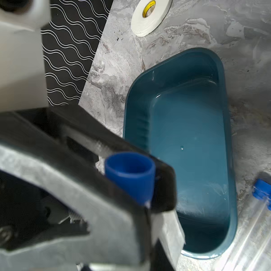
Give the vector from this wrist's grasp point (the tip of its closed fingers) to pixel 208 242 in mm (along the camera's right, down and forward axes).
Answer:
(87, 66, 84)

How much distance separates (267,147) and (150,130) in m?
0.181

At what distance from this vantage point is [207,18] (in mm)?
278

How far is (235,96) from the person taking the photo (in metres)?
0.226

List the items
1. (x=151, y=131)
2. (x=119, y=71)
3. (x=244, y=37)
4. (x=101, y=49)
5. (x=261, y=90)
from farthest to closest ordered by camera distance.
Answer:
(x=101, y=49) → (x=119, y=71) → (x=151, y=131) → (x=244, y=37) → (x=261, y=90)

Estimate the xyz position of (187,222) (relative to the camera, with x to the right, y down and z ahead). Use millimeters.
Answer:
(79, 123, 236)

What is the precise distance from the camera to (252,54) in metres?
0.219

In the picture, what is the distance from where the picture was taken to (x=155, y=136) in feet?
1.002

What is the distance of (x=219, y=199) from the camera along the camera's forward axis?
8.52 inches

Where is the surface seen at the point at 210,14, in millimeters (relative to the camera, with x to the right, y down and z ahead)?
(135, -205, 276)

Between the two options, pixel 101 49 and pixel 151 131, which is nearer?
pixel 151 131

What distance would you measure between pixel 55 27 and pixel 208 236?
2.267 ft

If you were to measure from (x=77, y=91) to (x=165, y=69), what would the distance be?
0.488 m

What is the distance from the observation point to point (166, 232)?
67 millimetres

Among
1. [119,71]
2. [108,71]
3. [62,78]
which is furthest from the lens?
[62,78]

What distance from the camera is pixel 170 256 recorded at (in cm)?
6.1

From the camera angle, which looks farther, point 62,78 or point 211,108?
point 62,78

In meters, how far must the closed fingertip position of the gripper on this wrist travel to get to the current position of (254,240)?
0.182

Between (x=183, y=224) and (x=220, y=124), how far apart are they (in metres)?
0.151

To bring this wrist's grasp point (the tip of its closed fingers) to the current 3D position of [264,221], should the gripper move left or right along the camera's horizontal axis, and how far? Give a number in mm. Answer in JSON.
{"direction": "right", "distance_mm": 153}

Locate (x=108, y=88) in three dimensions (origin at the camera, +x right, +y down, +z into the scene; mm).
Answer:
(-86, -134, 464)

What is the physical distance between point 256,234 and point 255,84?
0.177 meters

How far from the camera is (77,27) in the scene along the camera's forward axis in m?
0.564

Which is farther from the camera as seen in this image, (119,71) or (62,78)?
(62,78)

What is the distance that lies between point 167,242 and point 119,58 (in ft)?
1.536

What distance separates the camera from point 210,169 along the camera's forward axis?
0.229 meters

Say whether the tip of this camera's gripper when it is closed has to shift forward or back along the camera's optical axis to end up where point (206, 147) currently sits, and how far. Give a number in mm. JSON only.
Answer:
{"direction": "forward", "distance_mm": 142}
